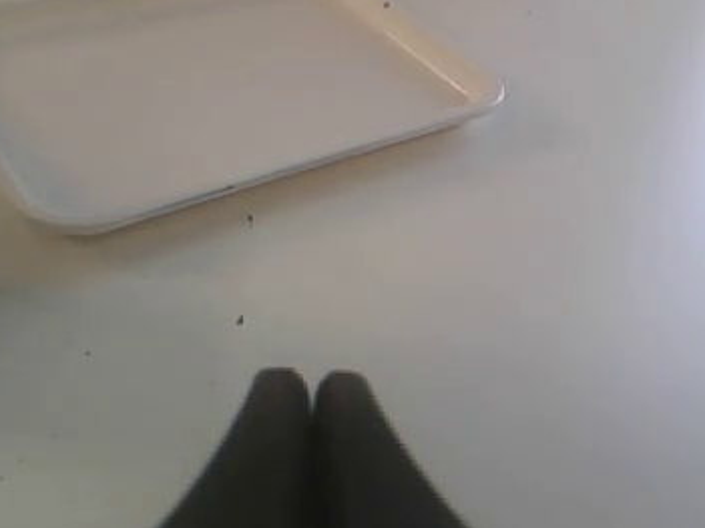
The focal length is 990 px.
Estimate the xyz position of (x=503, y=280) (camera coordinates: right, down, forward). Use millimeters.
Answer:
(58, 6, 386)

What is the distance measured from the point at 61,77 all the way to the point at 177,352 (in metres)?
0.189

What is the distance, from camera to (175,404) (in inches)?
12.49

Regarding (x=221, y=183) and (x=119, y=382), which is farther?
(x=221, y=183)

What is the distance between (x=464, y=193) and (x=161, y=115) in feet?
0.464

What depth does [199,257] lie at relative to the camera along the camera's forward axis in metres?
0.375

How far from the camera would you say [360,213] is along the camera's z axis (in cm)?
40.8

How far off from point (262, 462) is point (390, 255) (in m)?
0.297

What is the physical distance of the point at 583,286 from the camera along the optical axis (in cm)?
38.8

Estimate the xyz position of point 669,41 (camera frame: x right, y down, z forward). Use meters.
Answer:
(0.180, -0.127, 0.571)

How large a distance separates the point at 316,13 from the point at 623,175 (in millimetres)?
194

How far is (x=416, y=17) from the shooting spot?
56.0 centimetres

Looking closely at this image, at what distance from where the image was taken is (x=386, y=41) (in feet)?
1.727

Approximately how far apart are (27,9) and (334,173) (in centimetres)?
19.1

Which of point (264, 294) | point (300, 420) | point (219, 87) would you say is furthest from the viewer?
point (219, 87)

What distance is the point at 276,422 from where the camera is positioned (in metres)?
0.103

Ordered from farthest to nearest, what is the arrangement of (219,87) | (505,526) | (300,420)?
1. (219,87)
2. (505,526)
3. (300,420)

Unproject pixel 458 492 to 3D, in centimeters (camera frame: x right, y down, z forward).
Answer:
(3.2, 6.9, 30.6)

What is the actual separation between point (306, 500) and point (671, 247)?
348 millimetres

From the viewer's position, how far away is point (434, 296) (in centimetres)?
37.4

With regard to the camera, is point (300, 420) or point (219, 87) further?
point (219, 87)

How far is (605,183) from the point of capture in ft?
1.465
